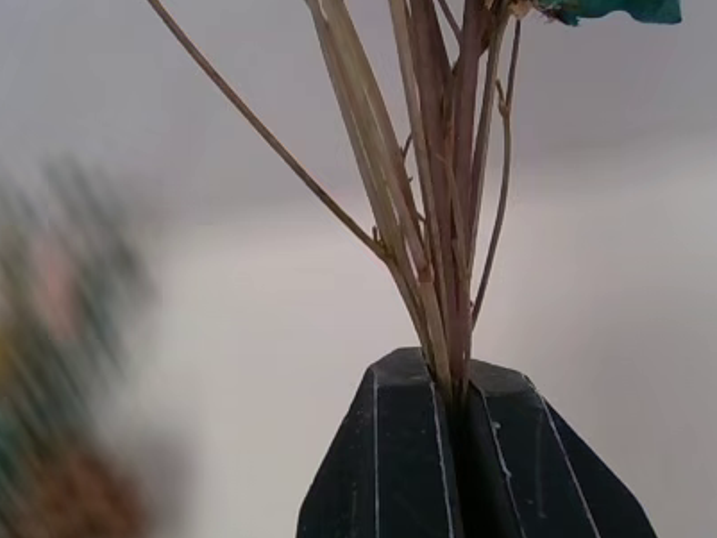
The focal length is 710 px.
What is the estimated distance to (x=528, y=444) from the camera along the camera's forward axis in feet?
0.231

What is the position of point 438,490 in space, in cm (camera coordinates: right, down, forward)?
(0.8, 2.1, 6.5)

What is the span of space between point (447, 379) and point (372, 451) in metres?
0.018

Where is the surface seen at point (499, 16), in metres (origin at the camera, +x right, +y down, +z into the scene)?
(0.019, -0.034, 0.097)

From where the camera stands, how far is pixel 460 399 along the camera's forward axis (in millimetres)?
83

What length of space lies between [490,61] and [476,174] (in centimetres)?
1.7

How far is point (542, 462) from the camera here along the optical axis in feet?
0.224

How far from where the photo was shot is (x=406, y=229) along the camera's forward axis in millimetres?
90

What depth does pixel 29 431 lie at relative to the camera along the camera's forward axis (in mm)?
229

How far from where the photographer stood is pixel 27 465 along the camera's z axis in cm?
22.4

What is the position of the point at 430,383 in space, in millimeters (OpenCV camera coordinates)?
(8, 13, 81)

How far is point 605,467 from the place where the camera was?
69 millimetres

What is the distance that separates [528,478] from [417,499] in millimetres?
11

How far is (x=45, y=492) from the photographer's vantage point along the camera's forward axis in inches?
8.66

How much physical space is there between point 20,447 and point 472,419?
197 mm

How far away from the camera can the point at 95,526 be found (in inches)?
8.51
